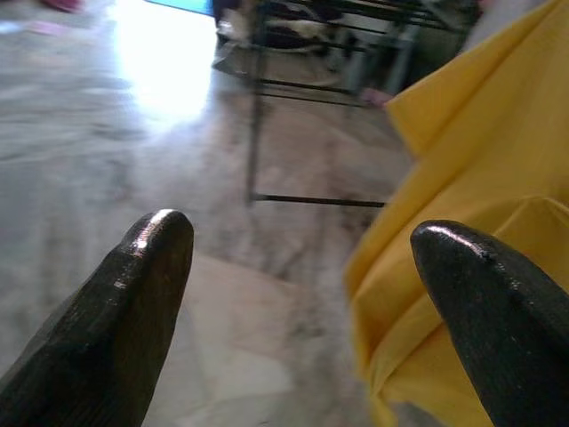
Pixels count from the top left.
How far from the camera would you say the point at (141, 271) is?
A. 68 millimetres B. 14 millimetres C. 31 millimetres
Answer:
A
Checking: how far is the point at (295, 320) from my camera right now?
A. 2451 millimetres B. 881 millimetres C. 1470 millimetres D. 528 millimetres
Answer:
B
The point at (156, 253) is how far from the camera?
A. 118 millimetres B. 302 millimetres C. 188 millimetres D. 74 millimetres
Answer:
D
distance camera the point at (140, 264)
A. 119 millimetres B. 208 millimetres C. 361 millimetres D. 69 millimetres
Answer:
D
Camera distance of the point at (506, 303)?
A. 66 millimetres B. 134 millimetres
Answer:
A
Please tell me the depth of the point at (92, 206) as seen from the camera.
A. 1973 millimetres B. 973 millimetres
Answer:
B
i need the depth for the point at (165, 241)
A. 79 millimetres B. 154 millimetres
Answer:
A
